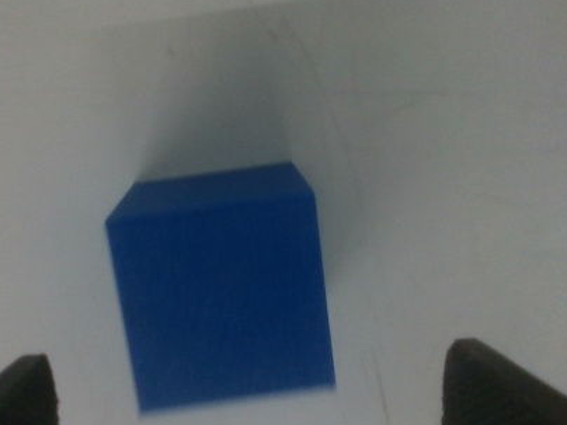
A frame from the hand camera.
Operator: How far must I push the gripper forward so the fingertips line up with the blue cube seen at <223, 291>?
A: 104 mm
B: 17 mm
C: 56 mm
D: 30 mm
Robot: D
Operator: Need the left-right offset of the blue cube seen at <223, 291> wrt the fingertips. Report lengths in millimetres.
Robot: Left: 7 mm.
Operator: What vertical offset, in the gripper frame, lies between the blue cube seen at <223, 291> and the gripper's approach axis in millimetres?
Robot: Up: 8 mm.
